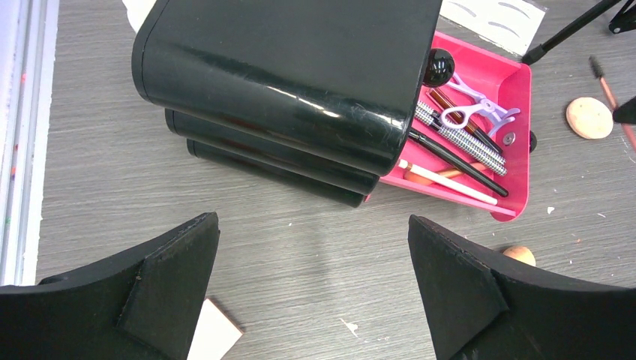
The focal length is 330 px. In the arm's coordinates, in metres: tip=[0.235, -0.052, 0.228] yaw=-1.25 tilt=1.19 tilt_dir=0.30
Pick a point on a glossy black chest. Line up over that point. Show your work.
Glossy black chest: pixel (300, 67)
Going straight down, the gripper lands at: (302, 259)
Gap right in the image ≈ -0.007 m
Gap up in the image ≈ 0.107 m
Image right, in the arm's axes = (cos(yaw), sin(yaw)) = (cos(-1.25), sin(-1.25)) = (0.315, -0.949)
Image up, in the arm's axes = (-sin(yaw), cos(yaw)) = (0.949, 0.315)
Move = gap right × image right + gap up × image up = -0.007 × (0.315, -0.949) + 0.107 × (0.949, 0.315) = (0.099, 0.040) m
New position = tip + move = (0.235, -0.052) + (0.099, 0.040) = (0.334, -0.012) m
Distance to move = √(0.099² + 0.040²) = 0.107 m
Lined up already (within 0.02 m)? 0.107 ≥ 0.02, so no
